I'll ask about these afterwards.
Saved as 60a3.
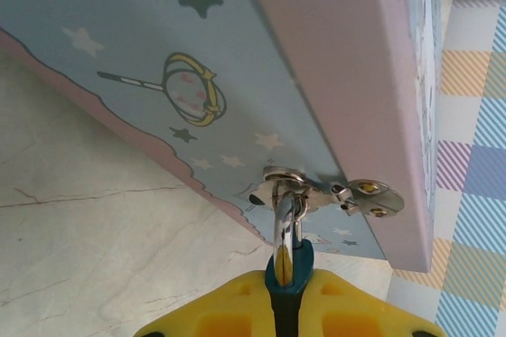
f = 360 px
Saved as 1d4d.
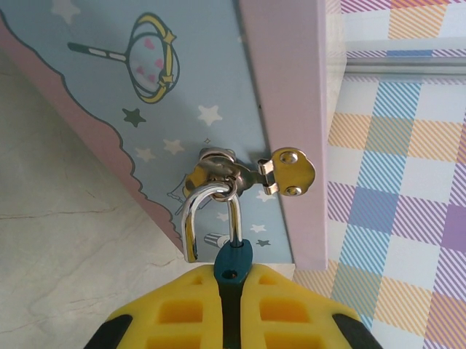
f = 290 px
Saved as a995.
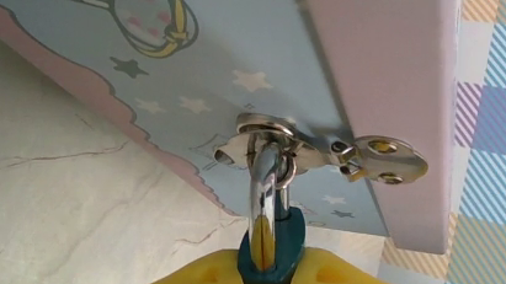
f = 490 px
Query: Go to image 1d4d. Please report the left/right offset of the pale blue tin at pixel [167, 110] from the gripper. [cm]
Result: Left by 1.9 centimeters
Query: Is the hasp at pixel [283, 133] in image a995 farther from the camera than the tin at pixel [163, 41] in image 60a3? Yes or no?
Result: Yes
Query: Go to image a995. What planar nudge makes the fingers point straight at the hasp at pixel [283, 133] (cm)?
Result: Right by 0.3 centimeters, up by 2.8 centimeters
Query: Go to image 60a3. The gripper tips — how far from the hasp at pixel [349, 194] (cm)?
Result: 3.1 centimeters
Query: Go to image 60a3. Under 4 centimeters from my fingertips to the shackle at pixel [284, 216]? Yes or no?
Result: Yes
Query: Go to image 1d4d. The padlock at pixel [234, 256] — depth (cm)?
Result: 8.8 centimeters
